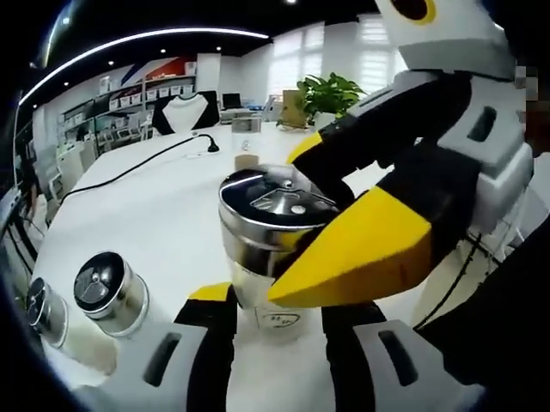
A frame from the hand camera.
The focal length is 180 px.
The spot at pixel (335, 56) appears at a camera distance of 2048 mm.
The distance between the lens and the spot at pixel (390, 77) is 1588 mm.
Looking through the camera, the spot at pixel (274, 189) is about 73 mm away.
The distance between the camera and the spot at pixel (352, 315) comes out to 70 mm.
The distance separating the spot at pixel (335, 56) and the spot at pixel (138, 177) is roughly 3101 mm.
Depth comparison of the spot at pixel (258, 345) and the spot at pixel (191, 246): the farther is the spot at pixel (191, 246).
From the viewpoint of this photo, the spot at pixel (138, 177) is 351 mm away.
